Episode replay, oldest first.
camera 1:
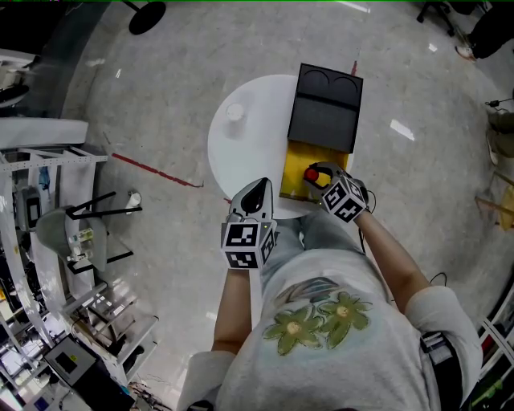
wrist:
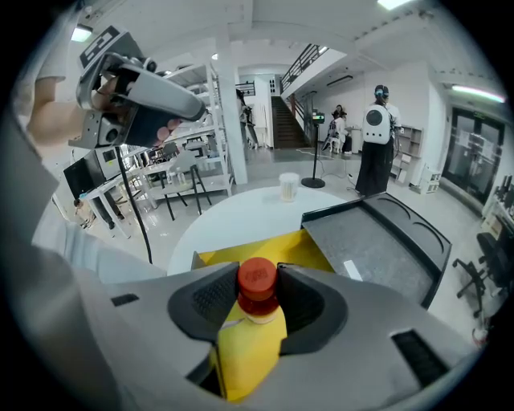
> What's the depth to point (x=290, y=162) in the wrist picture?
It's about 2.28 m away.
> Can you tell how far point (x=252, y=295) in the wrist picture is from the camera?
Its depth is about 0.08 m.
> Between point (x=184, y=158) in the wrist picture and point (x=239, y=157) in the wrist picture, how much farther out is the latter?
By about 0.68 m.
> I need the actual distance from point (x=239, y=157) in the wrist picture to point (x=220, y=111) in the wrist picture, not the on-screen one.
0.85 m or so.
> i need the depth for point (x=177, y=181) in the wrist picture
The depth is 1.32 m.
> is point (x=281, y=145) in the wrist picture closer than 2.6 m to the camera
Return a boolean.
False
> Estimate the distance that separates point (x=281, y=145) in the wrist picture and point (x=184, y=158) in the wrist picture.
Approximately 3.58 m.
